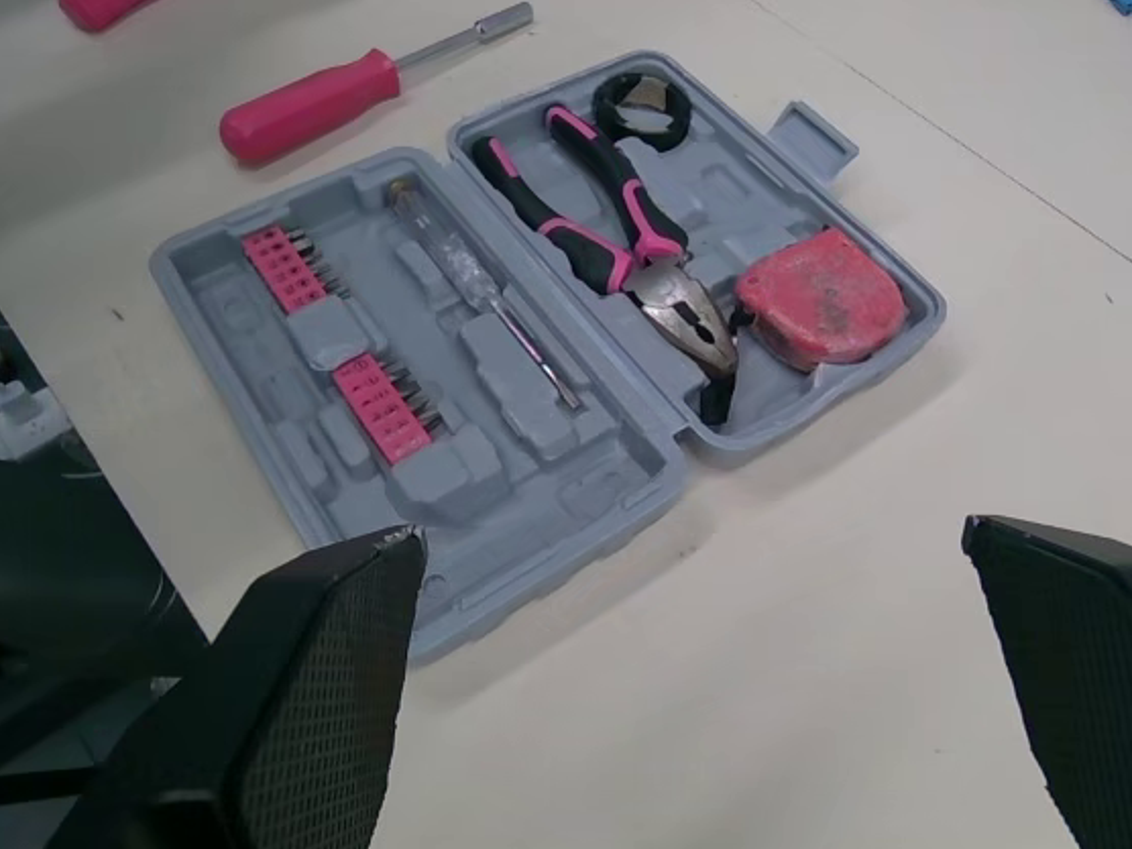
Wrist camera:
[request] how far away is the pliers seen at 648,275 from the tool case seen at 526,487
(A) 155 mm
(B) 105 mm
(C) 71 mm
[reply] B
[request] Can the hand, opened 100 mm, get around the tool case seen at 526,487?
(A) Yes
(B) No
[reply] B
